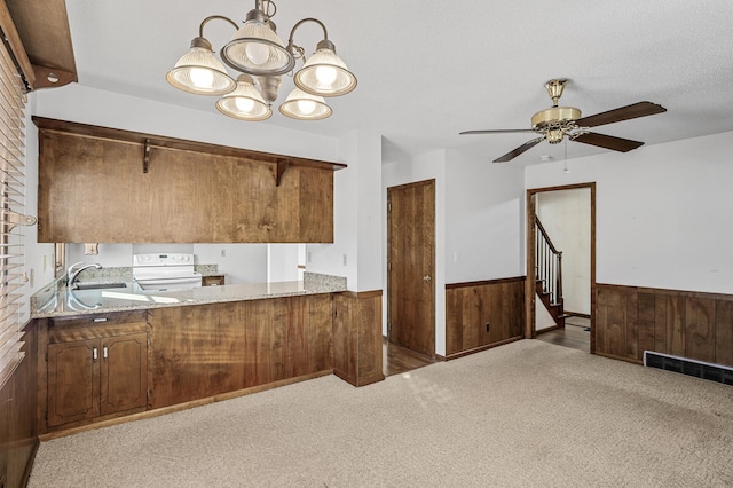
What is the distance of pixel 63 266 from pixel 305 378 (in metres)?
2.77

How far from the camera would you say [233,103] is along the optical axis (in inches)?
73.6

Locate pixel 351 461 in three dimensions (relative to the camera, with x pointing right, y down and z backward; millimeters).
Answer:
(-95, 1336, -2332)

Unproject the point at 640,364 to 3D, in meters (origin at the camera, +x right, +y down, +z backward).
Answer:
(3.06, 1.35, -4.22)

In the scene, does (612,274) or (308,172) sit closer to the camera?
(308,172)

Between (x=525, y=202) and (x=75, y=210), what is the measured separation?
5.12 m

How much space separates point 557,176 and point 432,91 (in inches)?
123

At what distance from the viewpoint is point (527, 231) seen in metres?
5.38

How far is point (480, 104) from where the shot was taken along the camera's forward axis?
9.73ft

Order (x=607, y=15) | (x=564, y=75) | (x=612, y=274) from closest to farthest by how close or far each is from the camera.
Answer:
(x=607, y=15), (x=564, y=75), (x=612, y=274)

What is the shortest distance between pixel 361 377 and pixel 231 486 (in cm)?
164

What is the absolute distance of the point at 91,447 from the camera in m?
2.46

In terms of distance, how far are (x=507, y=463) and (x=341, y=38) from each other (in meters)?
2.64

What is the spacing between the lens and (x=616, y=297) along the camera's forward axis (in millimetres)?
4484

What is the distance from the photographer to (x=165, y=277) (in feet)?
13.9

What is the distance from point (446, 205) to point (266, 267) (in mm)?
2196

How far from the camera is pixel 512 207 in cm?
525

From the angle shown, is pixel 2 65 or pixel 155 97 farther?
pixel 155 97

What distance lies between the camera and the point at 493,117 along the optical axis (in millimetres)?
3256

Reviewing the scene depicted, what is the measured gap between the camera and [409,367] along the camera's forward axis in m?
4.18

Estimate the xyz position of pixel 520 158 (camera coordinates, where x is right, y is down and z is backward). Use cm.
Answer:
(196, -109, -482)

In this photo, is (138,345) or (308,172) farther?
(308,172)

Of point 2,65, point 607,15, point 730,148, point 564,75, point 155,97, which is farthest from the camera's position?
point 730,148
